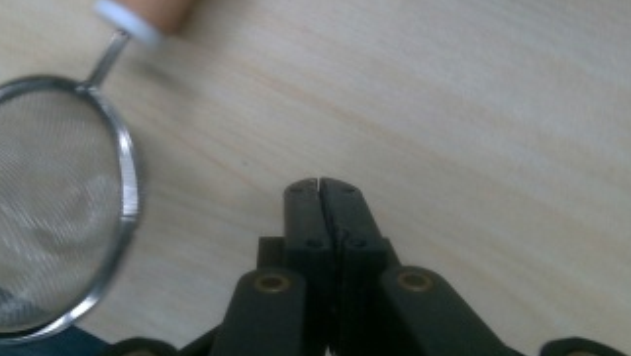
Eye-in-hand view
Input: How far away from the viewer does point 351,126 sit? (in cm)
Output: 13.0
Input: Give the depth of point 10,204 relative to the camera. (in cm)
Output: 13.1
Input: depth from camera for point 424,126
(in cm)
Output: 13.0
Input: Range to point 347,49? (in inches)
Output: 5.1
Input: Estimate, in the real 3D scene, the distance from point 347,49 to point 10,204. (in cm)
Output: 11.9
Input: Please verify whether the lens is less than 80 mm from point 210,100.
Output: no
